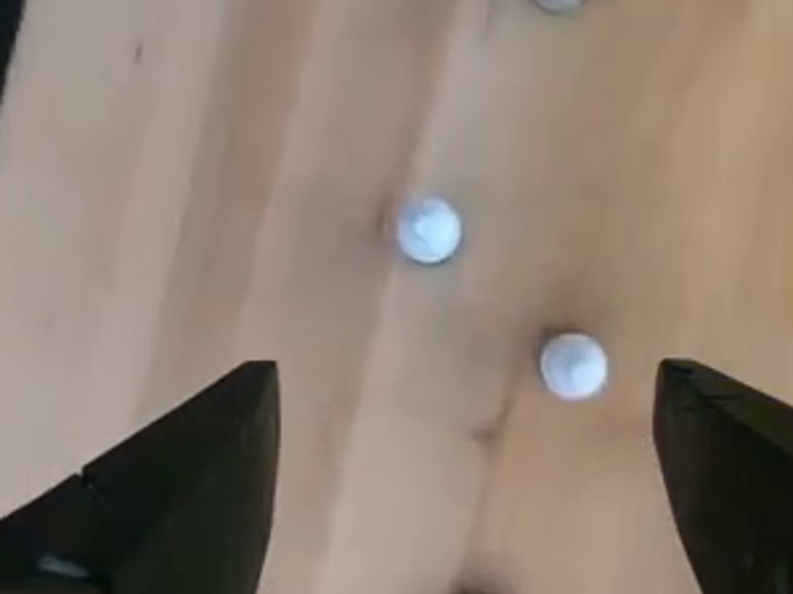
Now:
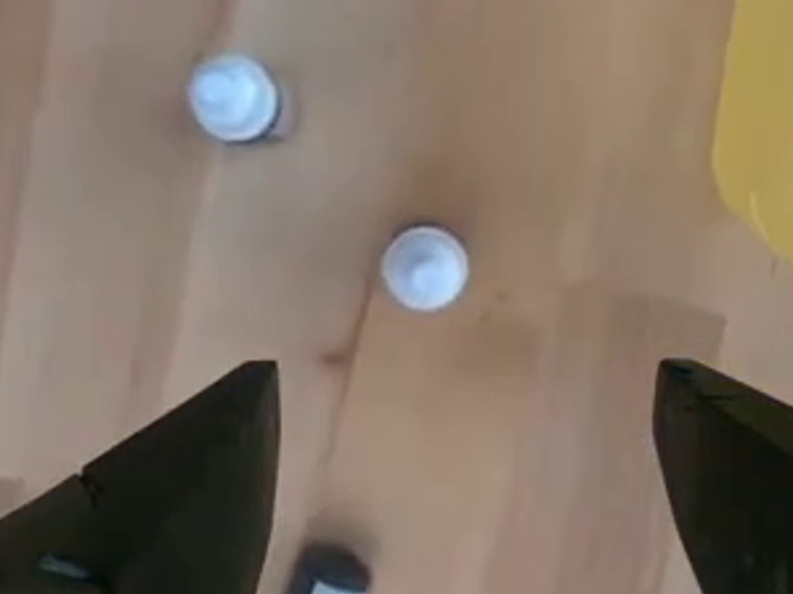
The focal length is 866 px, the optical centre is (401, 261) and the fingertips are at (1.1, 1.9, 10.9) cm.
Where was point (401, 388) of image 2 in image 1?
[544, 463]
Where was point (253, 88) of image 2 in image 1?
[449, 225]
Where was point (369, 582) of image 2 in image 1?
out of view
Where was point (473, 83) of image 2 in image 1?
[607, 221]
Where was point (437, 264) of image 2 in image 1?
[586, 364]
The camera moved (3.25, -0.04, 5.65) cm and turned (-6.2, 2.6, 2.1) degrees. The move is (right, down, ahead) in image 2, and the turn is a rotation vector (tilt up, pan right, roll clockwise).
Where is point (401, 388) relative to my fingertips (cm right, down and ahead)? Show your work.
Match in image 1: (544, 463)
Lens distortion: small
With the camera's turn undone = (544, 463) rotated by (6.2, -2.6, -2.1) degrees = (507, 361)
Disparity in x = 507 - 401 = 106 px
Pixels from centre = 507 - 401 = 106 px
Depth = (focal length * move right - pixels from centre * move ahead) / disparity = (866 * 3.25 - 106 * 5.65) / 106 = (2814.5 - 598.9) / 106 = 2215.6 / 106 = 20.9 cm
Right of the camera = (x - centre x) * depth / focal length = (401 - 401) * 20.9 / 866 = 0.0 cm
Down from the camera = (y - centre y) * depth / focal length = (388 - 261) * 20.9 / 866 = 3.1 cm
Offset = (right, down, depth) - fingertips = (0.0, 3.1, 20.9) - (1.1, 1.9, 10.9) = (-1.1, 1.2, 10.0) cm
Between the fingers? no
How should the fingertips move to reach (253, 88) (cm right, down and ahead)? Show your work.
Match in image 1: (449, 225)
Lens distortion: small
With the camera's turn undone = (449, 225) rotated by (6.2, -2.6, -2.1) degrees = (407, 129)
Disparity in x = 407 - 253 = 154 px
Pixels from centre = 407 - 401 = 6 px
Depth = (focal length * move right - pixels from centre * move ahead) / disparity = (866 * 3.25 - 6 * 5.65) / 154 = (2814.5 - 33.9) / 154 = 2780.6 / 154 = 18.1 cm
Right of the camera = (x - centre x) * depth / focal length = (253 - 401) * 18.1 / 866 = -3.1 cm
Down from the camera = (y - centre y) * depth / focal length = (88 - 261) * 18.1 / 866 = -3.6 cm
Offset = (right, down, depth) - fingertips = (-3.1, -3.6, 18.1) - (1.1, 1.9, 10.9) = (-4.2, -5.5, 7.2) cm
Between the fingers? no
